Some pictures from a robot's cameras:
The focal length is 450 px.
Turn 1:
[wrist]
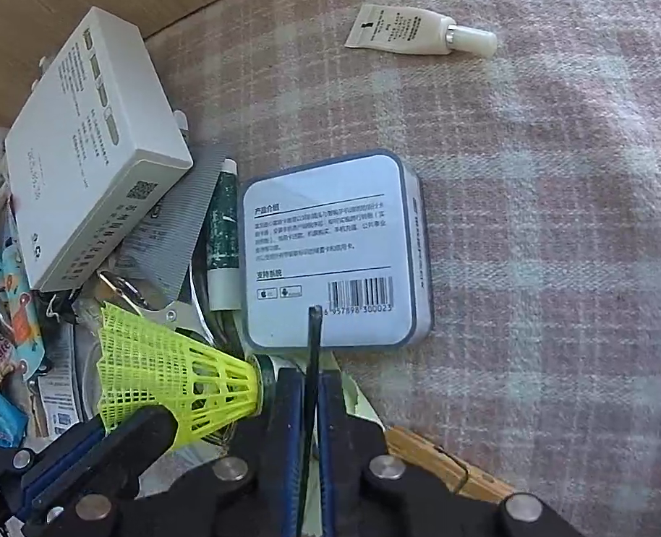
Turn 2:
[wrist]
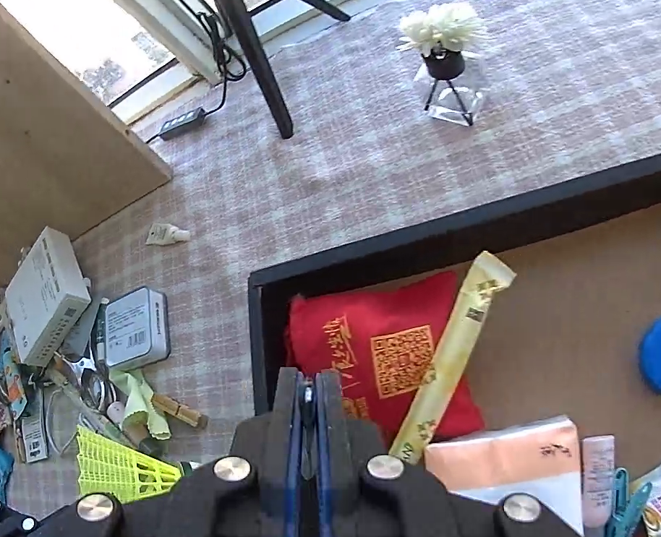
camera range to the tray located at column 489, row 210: 25.0cm.
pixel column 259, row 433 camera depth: 9.4cm.
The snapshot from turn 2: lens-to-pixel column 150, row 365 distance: 38.8cm.
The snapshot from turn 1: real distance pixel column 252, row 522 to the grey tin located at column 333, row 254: 9.9cm.
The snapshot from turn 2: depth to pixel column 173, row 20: 39.6cm.
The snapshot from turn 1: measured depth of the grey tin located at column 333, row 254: 15.3cm.
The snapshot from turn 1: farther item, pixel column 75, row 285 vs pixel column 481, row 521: Pixel column 75, row 285.
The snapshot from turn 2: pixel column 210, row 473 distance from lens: 7.6cm.
